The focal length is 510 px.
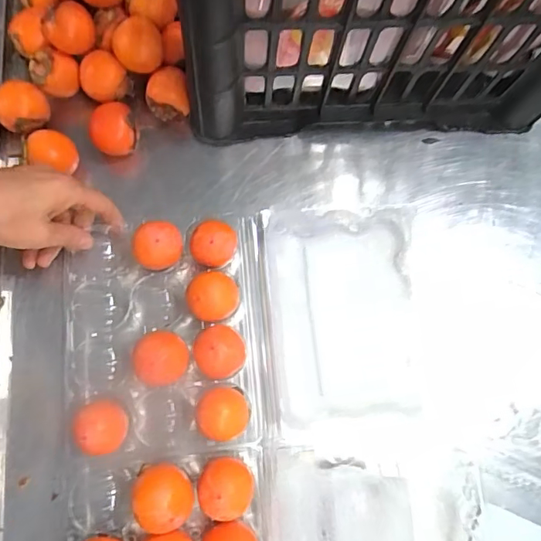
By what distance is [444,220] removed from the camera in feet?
1.570

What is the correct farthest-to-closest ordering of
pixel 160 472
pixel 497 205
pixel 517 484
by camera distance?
pixel 497 205 > pixel 517 484 > pixel 160 472

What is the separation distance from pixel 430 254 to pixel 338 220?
0.092 meters

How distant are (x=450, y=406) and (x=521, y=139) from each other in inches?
10.58

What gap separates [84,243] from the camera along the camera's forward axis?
42.5cm

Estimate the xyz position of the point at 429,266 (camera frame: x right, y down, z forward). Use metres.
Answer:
(0.146, -0.004, 0.466)

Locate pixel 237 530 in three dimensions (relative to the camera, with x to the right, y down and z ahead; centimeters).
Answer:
(-2.4, 19.2, 37.4)

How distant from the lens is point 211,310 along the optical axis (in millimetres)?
402

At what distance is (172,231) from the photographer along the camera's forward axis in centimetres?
41.6

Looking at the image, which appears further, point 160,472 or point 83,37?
point 83,37

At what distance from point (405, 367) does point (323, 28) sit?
28.4 centimetres

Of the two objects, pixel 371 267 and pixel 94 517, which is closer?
pixel 94 517

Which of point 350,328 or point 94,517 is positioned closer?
point 94,517

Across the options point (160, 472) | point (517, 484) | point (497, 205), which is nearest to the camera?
point (160, 472)

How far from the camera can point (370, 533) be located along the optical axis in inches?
14.66

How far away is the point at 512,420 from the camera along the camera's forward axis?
444 mm

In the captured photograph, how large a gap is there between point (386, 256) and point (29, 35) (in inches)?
14.91

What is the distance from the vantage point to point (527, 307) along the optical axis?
1.525ft

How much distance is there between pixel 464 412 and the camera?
1.472ft

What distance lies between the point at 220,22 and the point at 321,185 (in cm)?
18.4

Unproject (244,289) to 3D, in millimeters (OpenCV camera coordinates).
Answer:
(-23, 17, 455)

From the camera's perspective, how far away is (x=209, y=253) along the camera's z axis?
0.415 meters

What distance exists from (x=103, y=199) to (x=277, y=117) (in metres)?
0.179
